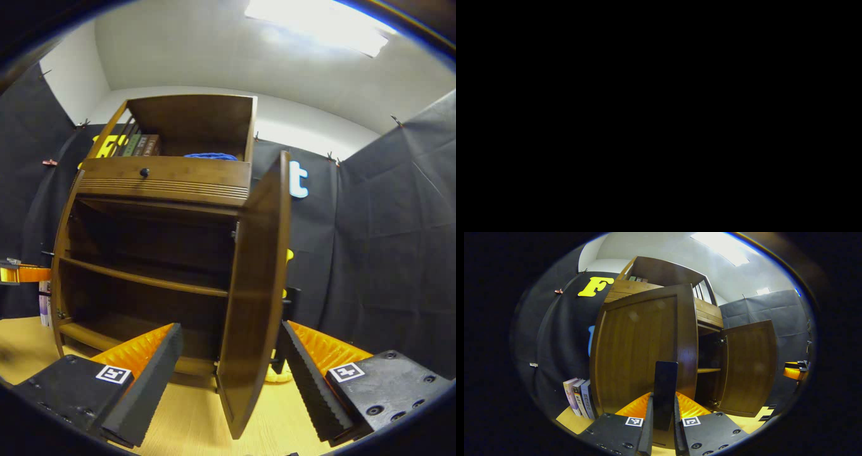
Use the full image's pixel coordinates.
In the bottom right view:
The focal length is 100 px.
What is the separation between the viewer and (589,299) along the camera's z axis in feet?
1.938

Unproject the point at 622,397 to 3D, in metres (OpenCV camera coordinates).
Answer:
(-0.084, 0.127, 0.177)

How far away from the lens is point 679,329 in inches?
6.51

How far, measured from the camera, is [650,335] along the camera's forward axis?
184 mm

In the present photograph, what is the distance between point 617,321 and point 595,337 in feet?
0.296

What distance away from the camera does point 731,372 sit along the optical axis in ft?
1.218

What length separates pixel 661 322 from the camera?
18.0cm

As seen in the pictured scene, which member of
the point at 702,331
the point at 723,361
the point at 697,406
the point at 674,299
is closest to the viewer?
the point at 697,406

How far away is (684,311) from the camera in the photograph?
0.167 m

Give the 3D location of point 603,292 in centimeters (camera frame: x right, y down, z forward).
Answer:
(-51.4, -52.7, 65.2)

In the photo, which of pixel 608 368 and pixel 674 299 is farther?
pixel 608 368

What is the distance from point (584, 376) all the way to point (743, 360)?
967mm

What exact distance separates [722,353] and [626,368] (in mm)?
453

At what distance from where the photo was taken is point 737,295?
175.3 centimetres

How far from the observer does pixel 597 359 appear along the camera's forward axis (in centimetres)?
22.7

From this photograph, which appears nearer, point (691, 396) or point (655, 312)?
point (691, 396)

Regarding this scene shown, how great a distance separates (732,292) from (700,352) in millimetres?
2535
